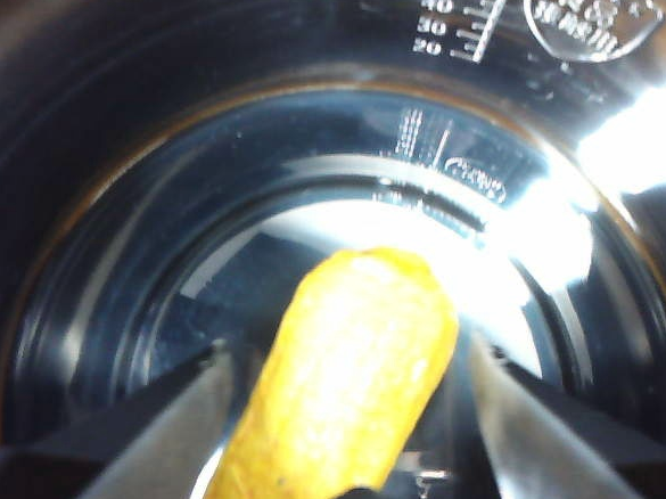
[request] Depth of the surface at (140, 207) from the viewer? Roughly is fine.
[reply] 0.15 m
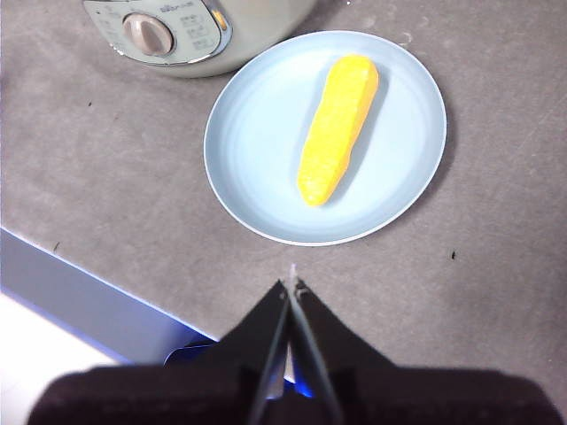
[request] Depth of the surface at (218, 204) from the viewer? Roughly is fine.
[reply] 0.35 m
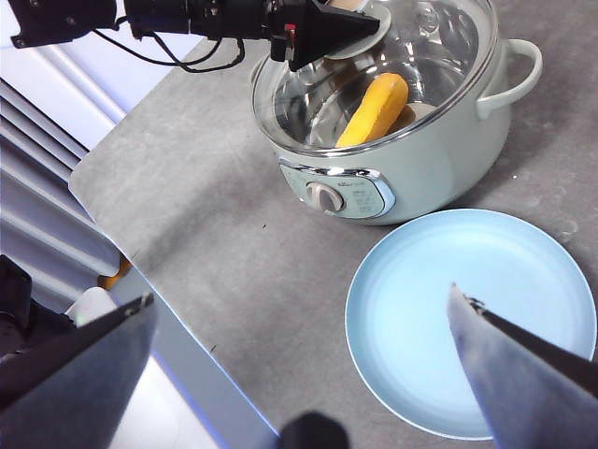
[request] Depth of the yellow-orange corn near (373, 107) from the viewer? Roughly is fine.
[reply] 0.44 m
